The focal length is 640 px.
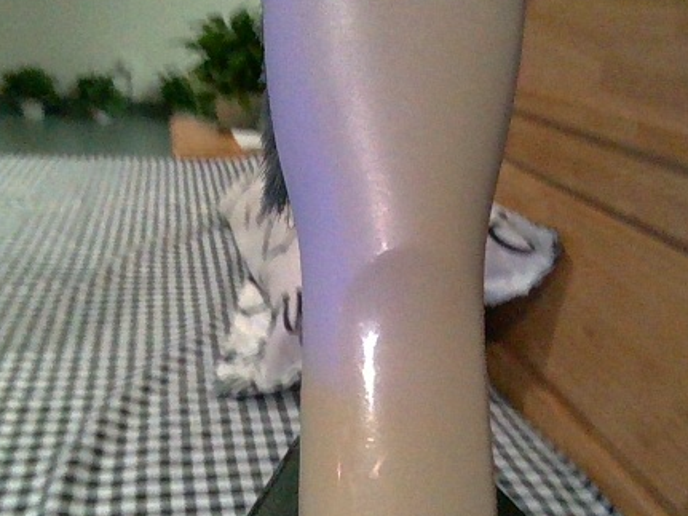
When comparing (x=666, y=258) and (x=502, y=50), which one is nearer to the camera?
(x=502, y=50)

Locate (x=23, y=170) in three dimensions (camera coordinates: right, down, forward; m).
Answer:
(-0.736, -0.201, 1.444)

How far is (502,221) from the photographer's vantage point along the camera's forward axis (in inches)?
29.37

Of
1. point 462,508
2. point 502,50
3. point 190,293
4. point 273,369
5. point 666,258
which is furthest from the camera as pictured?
point 190,293

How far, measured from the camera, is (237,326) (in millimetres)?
828

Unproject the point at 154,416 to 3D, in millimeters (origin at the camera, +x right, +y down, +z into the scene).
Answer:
(-197, 164, 640)

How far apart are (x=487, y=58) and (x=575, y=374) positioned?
2.073 ft

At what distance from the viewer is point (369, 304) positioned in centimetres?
7.5

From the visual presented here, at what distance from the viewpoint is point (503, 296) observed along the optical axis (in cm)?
71.8

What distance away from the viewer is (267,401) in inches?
27.12

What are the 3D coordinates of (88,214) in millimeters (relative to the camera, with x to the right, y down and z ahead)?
(-489, -82, 1208)

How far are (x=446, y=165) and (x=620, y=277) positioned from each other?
23.08 inches

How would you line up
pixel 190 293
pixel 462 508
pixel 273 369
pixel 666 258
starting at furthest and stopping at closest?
1. pixel 190 293
2. pixel 273 369
3. pixel 666 258
4. pixel 462 508

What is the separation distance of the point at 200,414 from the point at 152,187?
0.868 metres

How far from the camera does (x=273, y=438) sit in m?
0.628

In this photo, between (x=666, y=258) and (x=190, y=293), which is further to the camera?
(x=190, y=293)

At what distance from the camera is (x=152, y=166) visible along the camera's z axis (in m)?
1.588

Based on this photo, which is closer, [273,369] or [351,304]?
[351,304]

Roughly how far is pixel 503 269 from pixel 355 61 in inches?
25.38

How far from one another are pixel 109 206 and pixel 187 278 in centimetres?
38.6

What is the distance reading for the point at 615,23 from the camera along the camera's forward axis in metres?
0.639

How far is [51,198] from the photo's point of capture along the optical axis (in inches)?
50.39

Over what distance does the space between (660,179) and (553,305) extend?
18.2 centimetres
